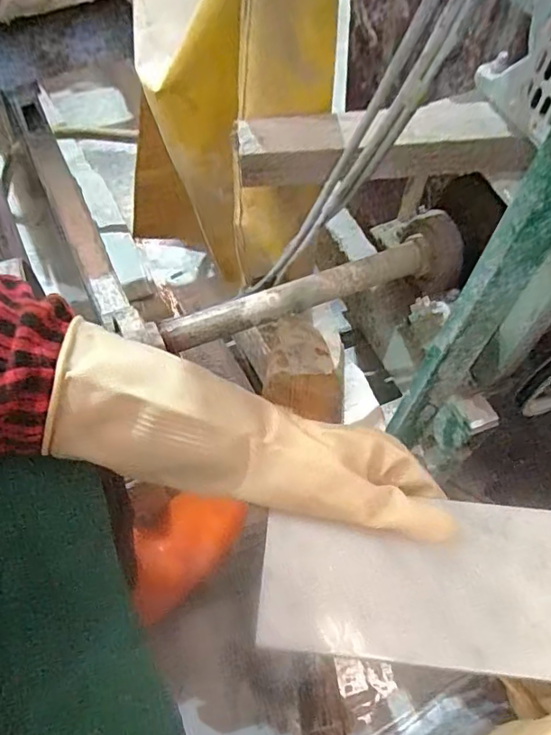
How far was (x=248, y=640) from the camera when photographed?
3.054 ft

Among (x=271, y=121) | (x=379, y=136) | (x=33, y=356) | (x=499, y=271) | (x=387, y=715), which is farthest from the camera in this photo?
(x=387, y=715)

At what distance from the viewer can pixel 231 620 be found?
936 millimetres

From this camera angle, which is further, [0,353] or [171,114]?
[171,114]

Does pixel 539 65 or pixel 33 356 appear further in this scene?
pixel 539 65

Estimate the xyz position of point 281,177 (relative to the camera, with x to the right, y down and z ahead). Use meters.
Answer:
(0.003, -0.201, 0.651)

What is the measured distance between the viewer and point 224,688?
2.987 feet

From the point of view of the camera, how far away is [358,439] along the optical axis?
0.298 metres

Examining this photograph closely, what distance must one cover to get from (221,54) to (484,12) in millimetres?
453

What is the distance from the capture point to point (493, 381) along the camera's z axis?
0.758 meters

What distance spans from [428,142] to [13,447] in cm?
55.9

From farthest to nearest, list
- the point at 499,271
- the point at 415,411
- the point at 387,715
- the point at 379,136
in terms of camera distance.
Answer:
1. the point at 387,715
2. the point at 415,411
3. the point at 379,136
4. the point at 499,271

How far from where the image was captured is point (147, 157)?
3.700 ft

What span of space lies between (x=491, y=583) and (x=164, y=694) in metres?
0.257

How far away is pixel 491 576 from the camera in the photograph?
280 millimetres

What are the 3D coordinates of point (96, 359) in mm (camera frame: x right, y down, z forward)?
(-92, 0, 264)

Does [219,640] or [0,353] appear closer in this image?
[0,353]

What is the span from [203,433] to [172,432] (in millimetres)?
17

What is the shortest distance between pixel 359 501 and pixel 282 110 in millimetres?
529

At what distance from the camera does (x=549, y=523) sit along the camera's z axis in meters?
0.304

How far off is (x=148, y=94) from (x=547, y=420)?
1.164 m

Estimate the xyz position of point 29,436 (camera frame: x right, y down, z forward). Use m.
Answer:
(-0.129, 0.039, 0.258)

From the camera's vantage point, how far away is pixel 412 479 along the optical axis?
1.022ft
